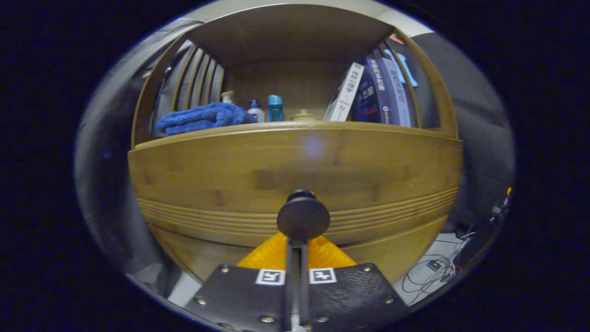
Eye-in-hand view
> Checking: how far is the closed drawer at (x=230, y=180) from my camera right now?
The depth is 13.4 cm.
> Estimate how far from the lens pixel (x=292, y=71) is.
Estimated at 44.3 cm.
> The towel at (x=203, y=117) — depth?
18.5 cm or so.
> If you stretched a string from pixel (x=304, y=87) straight to the towel at (x=203, y=117), how long would it be?
About 40.8 cm apart.
> What distance separates pixel (x=340, y=183) from the camera?
Around 13.7 cm.
> I'd like to know which is nearer the camera: pixel (x=304, y=87) or pixel (x=359, y=199).
Going with pixel (x=359, y=199).
> So how far is pixel (x=359, y=199) from the closed drawer at (x=230, y=180)?
13.0 cm
